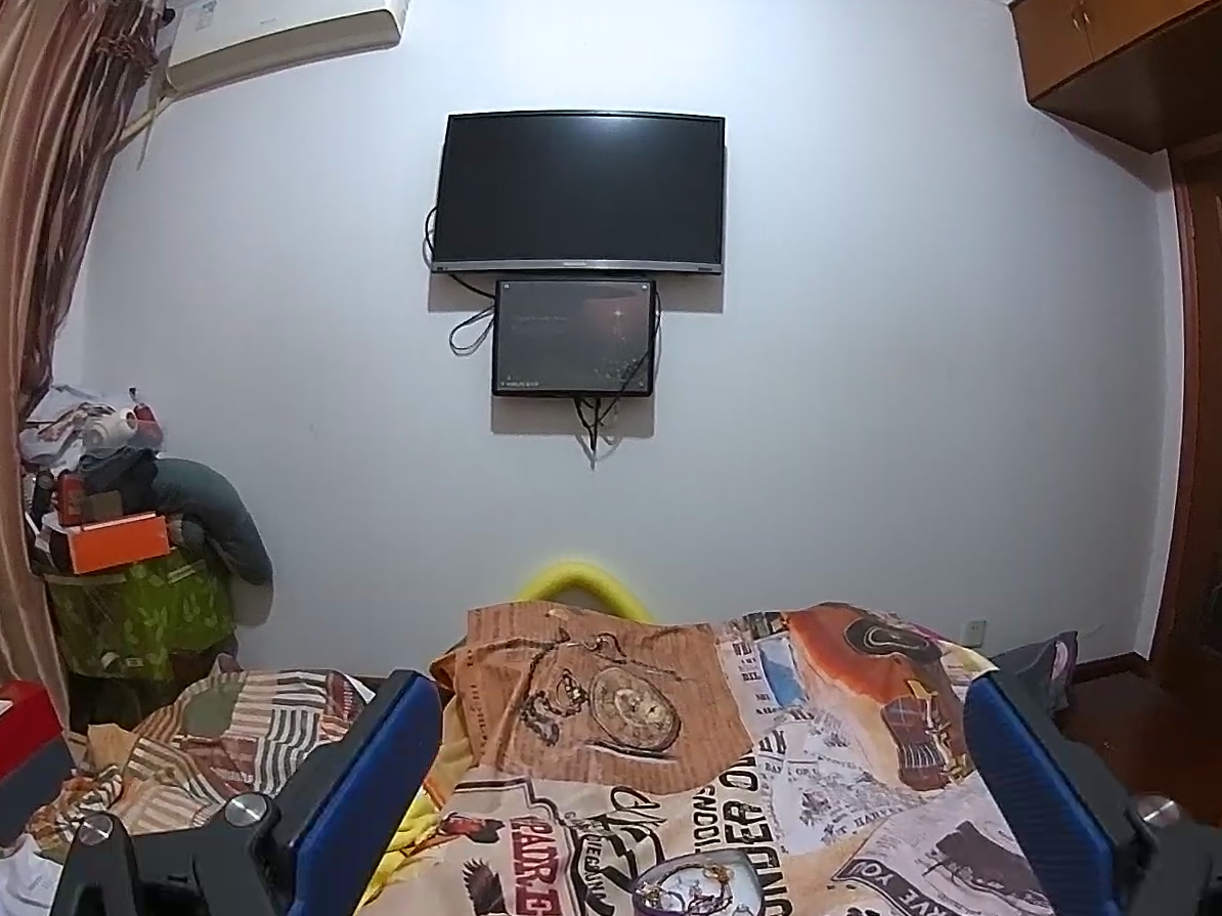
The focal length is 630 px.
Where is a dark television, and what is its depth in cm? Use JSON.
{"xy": [567, 335], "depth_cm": 144.3}
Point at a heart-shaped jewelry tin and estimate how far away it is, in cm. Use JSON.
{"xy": [703, 903], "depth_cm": 39.8}
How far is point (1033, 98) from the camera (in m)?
1.575
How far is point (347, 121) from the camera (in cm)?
132.2
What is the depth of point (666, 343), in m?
1.561
